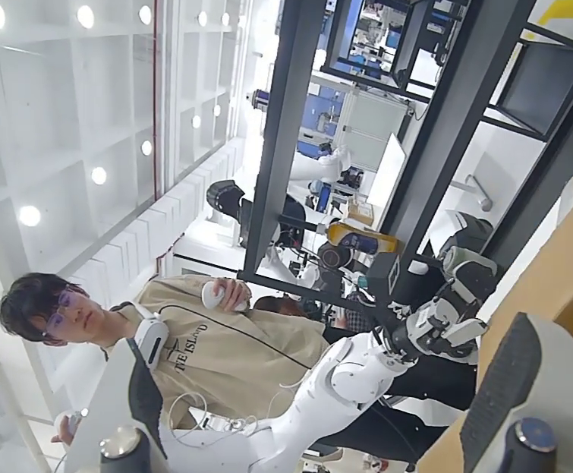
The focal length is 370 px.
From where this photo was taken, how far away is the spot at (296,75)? Around 0.720m
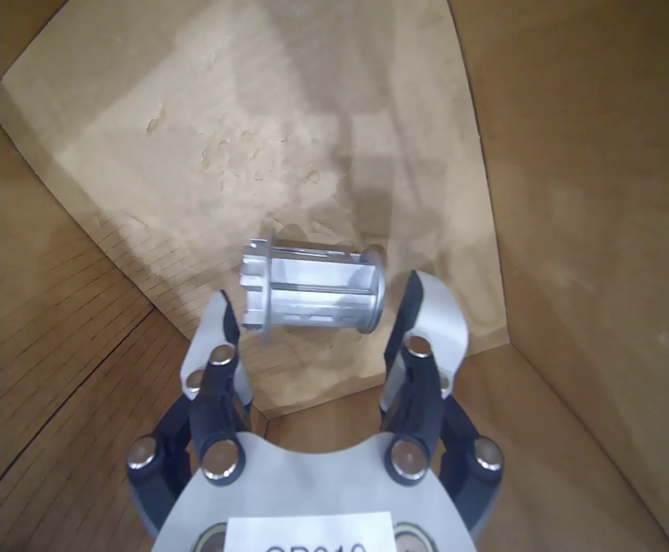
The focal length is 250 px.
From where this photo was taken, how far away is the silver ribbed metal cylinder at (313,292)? Around 0.116m
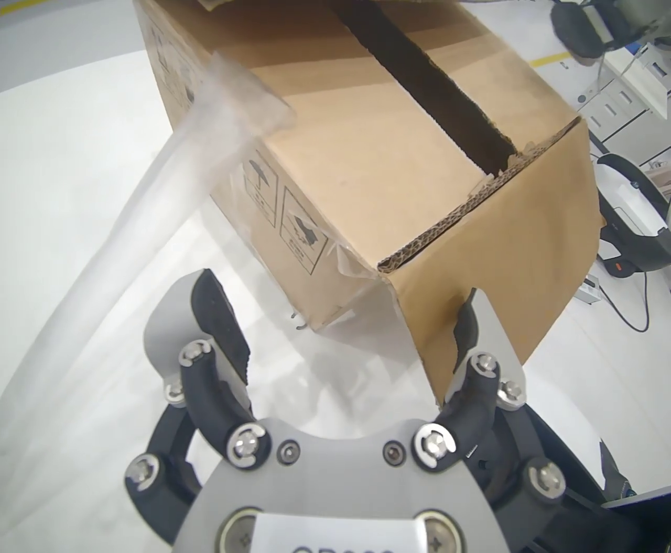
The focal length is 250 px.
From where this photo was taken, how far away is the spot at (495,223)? Around 0.137m
